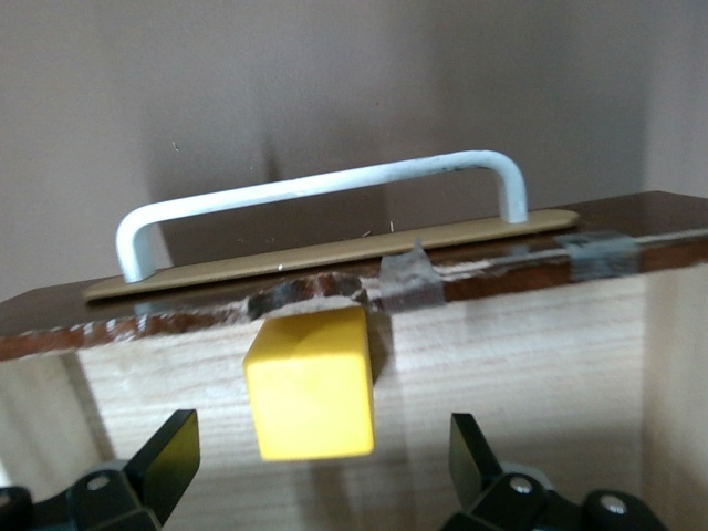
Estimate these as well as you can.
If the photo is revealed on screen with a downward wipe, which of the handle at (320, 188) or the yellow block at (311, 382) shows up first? the handle
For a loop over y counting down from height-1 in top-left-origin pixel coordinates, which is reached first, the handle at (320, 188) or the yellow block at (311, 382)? the yellow block
